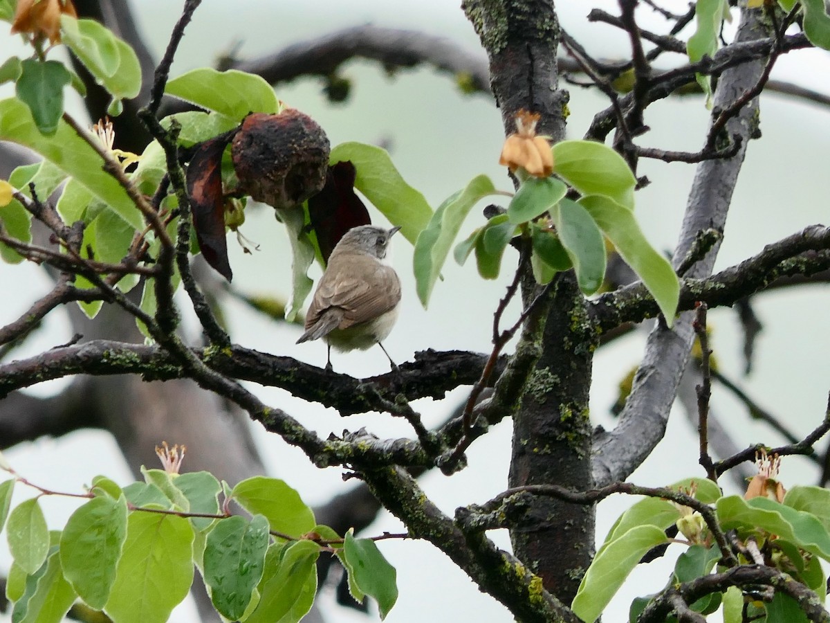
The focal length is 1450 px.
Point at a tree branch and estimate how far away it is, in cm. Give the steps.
Position in the image: (679, 339)
Edge pixels: (622, 478), (759, 13)
Apparent span = √((759 − 622)² + (478 − 13)²) = 485 px
Actual span ≈ 35.3 cm
Distance = focal length × actual span ÷ apparent span = 1450 × 35.3 ÷ 485 = 105.5 cm
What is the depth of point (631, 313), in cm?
86.4
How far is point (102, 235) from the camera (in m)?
0.809
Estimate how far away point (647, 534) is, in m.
0.713
